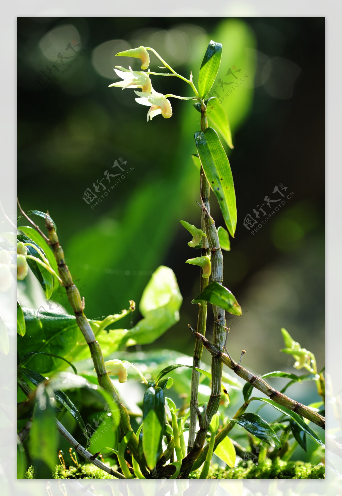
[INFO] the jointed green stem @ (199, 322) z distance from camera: 8.4 inches
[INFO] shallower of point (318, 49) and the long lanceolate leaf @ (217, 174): the long lanceolate leaf @ (217, 174)
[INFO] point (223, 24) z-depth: 11.2 inches
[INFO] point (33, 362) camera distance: 9.5 inches
